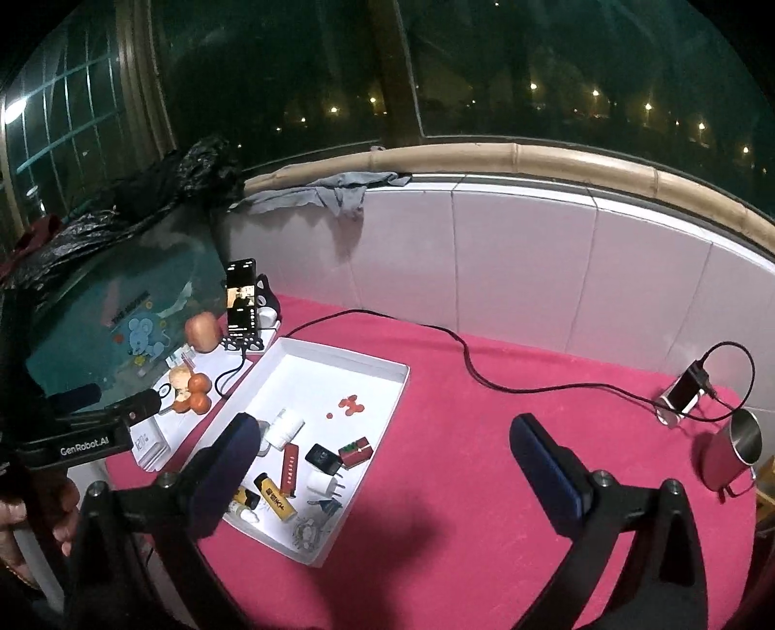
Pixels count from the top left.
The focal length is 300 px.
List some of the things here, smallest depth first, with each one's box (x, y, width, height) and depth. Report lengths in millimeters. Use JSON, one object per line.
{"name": "white plastic bottle", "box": [228, 501, 31, 25], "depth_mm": 303}
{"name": "yellow lighter", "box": [254, 473, 42, 48], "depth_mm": 334}
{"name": "white plastic bottle", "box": [265, 409, 40, 42], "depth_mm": 388}
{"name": "gray cloth", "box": [243, 172, 168, 47], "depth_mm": 431}
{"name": "white cardboard tray", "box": [189, 338, 220, 228], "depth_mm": 450}
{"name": "black smartphone", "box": [226, 259, 32, 79], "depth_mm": 538}
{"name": "red apple", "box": [185, 312, 37, 41], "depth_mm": 548}

